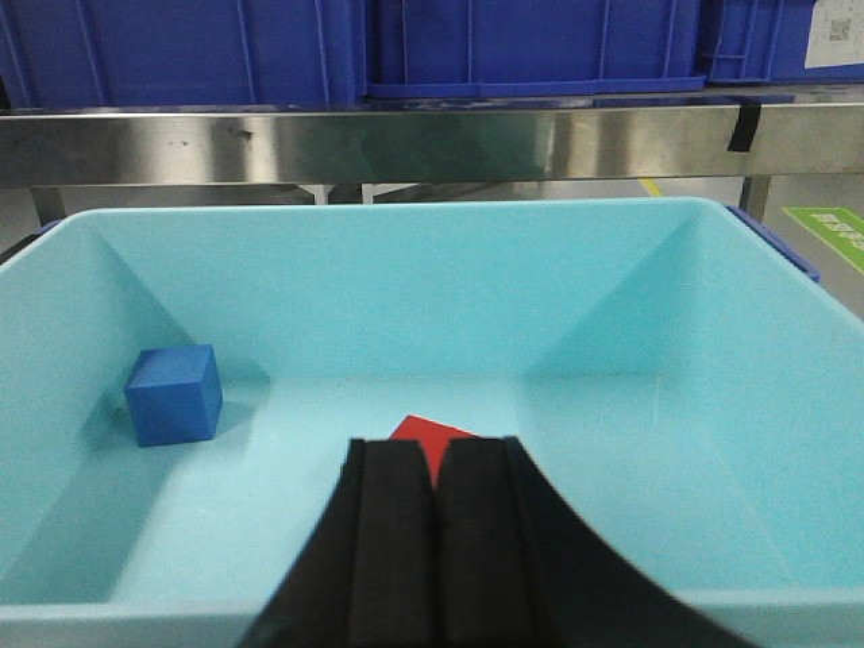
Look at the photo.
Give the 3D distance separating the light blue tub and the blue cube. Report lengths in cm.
25.5
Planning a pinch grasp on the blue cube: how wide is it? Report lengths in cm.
4.5
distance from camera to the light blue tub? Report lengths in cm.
27.5
